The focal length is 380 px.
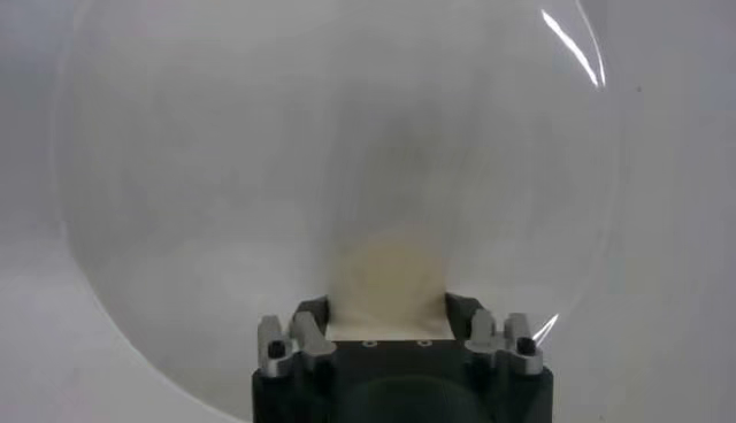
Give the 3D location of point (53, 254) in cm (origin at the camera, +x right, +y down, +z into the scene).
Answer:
(-17.1, 1.9, 20.2)

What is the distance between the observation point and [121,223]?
194 mm

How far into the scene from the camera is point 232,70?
20.3cm

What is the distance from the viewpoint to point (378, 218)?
0.760 feet

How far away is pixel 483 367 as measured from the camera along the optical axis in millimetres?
151

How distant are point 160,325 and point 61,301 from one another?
0.178 ft

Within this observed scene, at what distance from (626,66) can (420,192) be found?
0.17 m

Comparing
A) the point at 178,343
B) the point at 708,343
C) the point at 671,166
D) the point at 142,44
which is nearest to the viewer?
the point at 142,44

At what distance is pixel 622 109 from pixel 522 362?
212 millimetres

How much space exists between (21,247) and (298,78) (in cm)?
17.2

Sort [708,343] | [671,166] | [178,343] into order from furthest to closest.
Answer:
[708,343] > [671,166] > [178,343]

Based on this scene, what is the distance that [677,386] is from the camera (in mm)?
308

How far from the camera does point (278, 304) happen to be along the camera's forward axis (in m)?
0.24

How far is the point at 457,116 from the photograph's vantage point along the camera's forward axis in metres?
0.23

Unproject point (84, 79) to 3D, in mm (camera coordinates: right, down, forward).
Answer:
(-134, -65, 176)

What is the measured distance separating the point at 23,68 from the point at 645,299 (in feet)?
1.39

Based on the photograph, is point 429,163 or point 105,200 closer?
point 105,200

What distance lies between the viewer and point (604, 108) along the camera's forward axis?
23.9 cm

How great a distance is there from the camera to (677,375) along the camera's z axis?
0.31 m

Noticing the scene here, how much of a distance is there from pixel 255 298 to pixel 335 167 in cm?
9.3

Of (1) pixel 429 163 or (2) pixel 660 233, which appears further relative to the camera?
(2) pixel 660 233

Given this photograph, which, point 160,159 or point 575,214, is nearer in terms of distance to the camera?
point 160,159

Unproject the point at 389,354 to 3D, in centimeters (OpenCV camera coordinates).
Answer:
(0.8, 5.6, 15.6)
